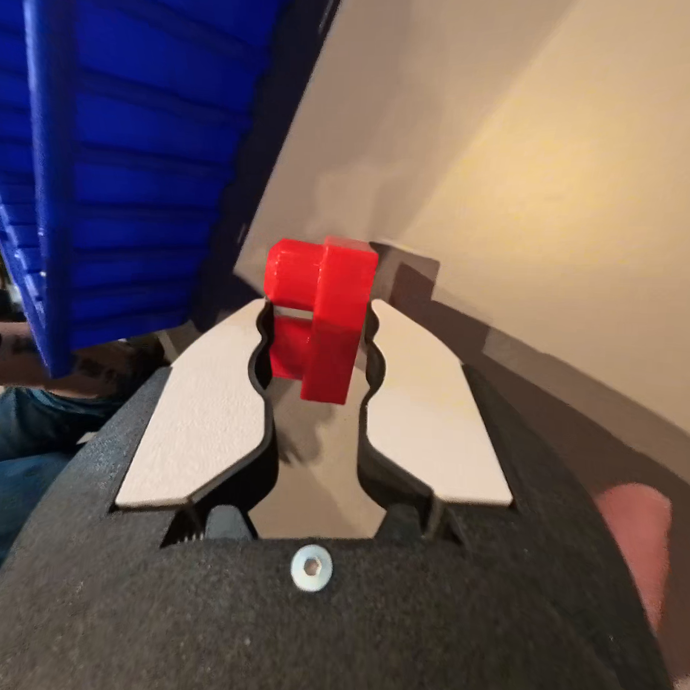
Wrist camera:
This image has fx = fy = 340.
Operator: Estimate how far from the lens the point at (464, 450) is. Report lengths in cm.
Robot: About 7 cm.
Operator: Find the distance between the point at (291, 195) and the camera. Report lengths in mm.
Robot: About 186 mm.
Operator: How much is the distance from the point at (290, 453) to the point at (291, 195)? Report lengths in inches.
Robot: About 7 in.
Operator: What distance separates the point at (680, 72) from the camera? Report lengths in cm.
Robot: About 9 cm.
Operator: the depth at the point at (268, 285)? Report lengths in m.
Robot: About 0.13 m.
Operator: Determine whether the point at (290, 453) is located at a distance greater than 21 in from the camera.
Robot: No.
